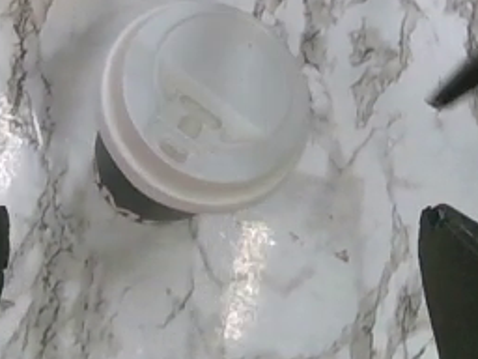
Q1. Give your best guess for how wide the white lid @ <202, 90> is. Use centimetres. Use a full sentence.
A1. Measured across, the white lid @ <202, 90> comes to 8 cm.

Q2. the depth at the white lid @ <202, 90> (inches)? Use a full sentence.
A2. In camera coordinates, the white lid @ <202, 90> has a depth of 11 in.

